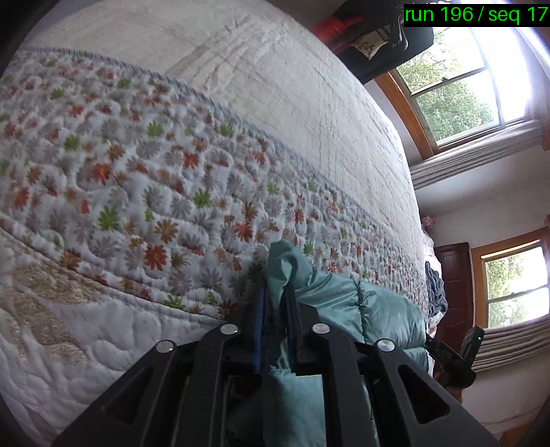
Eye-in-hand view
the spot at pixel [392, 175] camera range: 45.0 cm
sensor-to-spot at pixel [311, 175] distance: 21.3 cm
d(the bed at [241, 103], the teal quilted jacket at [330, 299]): 19.1 cm
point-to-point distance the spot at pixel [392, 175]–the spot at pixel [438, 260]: 239.6 cm
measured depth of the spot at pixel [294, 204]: 18.3 cm
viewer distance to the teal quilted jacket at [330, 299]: 15.3 cm
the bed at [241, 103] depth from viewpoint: 17.3 cm
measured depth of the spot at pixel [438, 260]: 202.6 cm
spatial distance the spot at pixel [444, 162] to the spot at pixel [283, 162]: 209.4 cm
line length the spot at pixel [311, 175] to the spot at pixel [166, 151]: 14.5 cm
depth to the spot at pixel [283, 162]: 18.7 cm
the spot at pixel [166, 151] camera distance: 11.8 cm
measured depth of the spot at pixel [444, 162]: 141.6 cm
